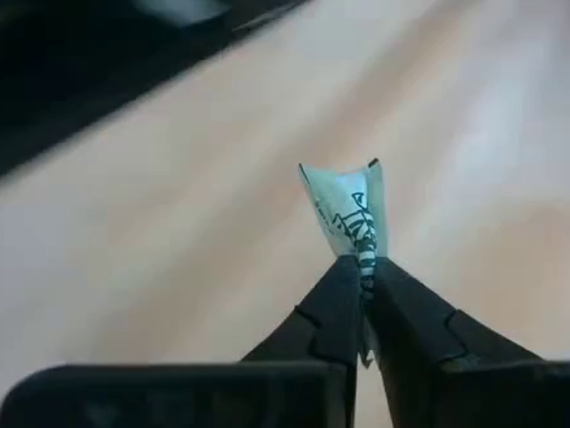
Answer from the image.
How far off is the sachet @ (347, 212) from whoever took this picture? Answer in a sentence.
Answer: Looking through the camera, the sachet @ (347, 212) is about 10.5 cm away.
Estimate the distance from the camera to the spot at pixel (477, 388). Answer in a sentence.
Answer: The depth of the spot at pixel (477, 388) is 4.3 cm.
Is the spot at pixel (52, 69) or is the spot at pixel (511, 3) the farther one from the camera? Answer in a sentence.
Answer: Between the spot at pixel (52, 69) and the spot at pixel (511, 3), the more distant from the lens is the spot at pixel (511, 3).
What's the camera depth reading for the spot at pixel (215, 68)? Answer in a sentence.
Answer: The depth of the spot at pixel (215, 68) is 22.9 cm.
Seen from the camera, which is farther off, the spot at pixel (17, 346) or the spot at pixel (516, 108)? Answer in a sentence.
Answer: Given the spot at pixel (17, 346) and the spot at pixel (516, 108), the farther one from the lens is the spot at pixel (516, 108).
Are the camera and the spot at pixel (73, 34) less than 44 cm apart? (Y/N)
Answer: Y
